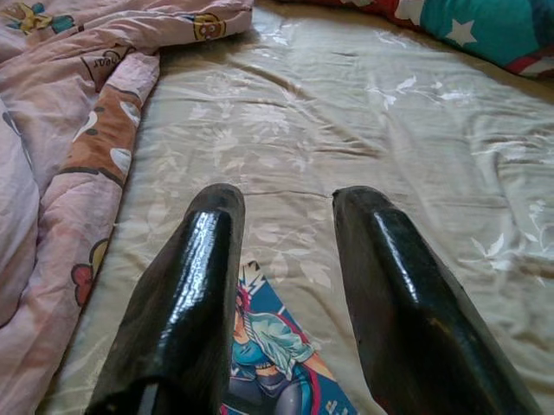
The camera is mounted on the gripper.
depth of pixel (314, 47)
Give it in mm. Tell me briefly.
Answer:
That's 769 millimetres.
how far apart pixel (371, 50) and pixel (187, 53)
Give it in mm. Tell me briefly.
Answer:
Estimated: 405 millimetres.
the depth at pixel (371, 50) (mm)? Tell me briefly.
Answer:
Estimated at 779 millimetres.
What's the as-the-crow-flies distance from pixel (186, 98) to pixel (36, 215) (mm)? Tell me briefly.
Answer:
Straight line: 331 millimetres.
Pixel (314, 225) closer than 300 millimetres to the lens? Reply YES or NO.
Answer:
NO
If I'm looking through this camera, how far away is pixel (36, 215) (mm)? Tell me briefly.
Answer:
Its depth is about 352 millimetres.
